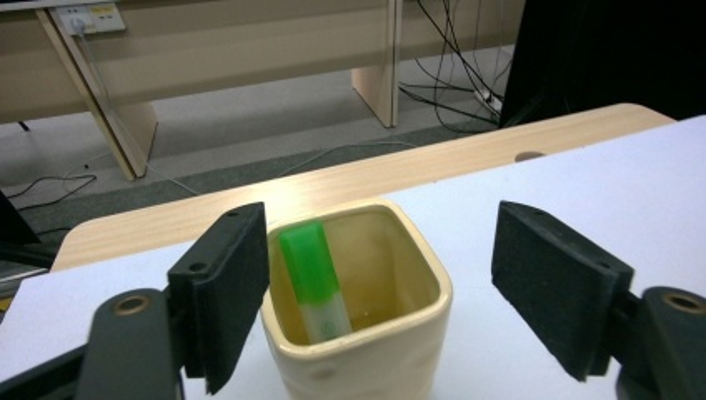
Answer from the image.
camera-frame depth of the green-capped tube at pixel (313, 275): 18.2 centimeters
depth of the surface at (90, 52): 122.2 centimeters
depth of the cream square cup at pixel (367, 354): 15.0 centimeters
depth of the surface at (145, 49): 127.3 centimeters
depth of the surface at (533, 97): 144.3 centimeters
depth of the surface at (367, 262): 23.3 centimeters
